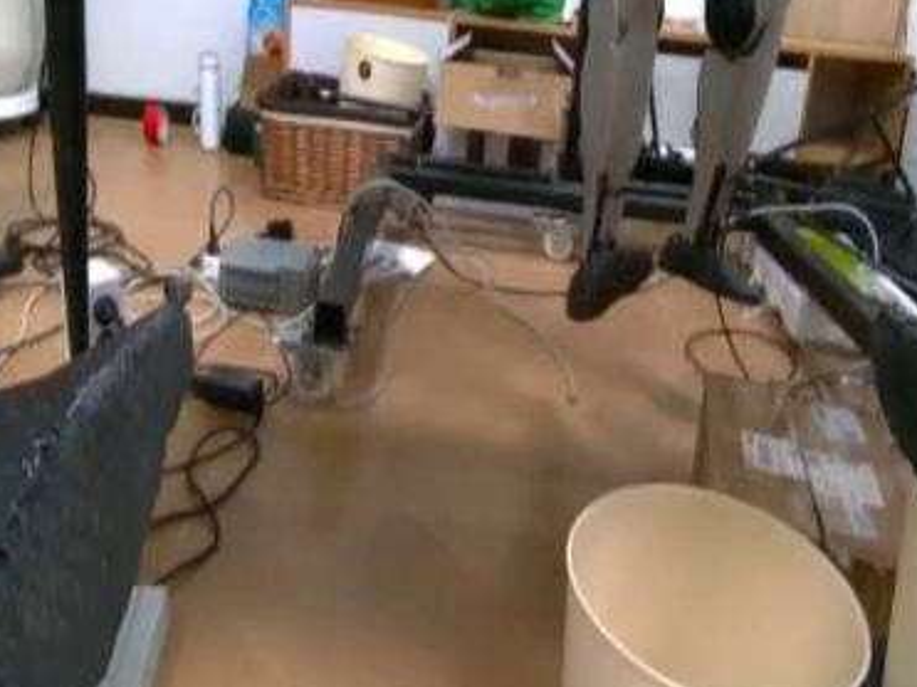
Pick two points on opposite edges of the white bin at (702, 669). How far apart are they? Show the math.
Actual span ≈ 21.4 cm
Edges: (564, 663), (863, 676)
Span in pixels = sqrt((863 - 564)^2 + (676 - 663)^2) = 299 px
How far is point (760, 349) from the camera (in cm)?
167.5
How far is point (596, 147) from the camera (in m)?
1.20
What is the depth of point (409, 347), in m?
1.54
